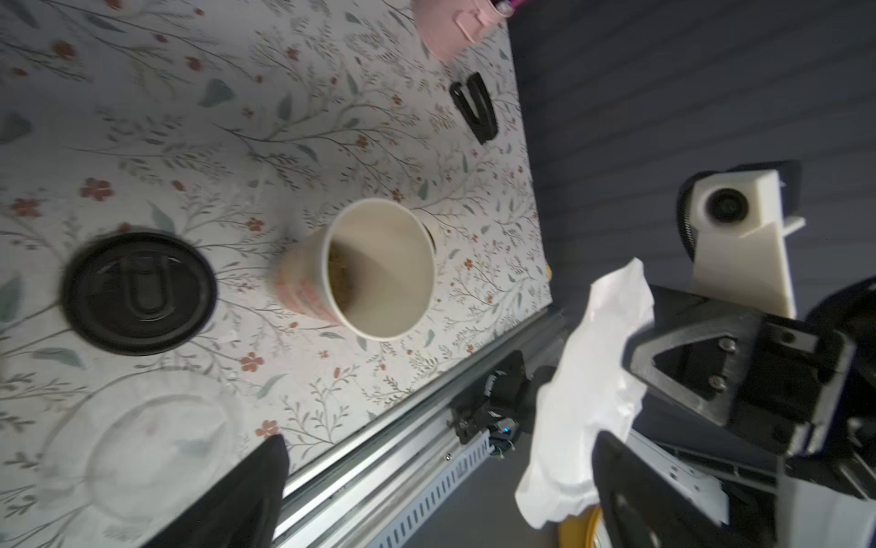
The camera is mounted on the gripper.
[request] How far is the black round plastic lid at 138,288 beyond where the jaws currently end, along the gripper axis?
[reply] about 14 centimeters
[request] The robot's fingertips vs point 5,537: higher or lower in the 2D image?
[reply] higher
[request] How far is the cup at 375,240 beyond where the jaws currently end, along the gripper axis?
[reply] about 17 centimeters
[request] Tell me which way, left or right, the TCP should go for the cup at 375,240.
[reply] left
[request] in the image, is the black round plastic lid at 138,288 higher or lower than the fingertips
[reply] higher
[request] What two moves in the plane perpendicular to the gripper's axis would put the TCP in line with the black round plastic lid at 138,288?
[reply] left: 22 centimeters and down: 2 centimeters
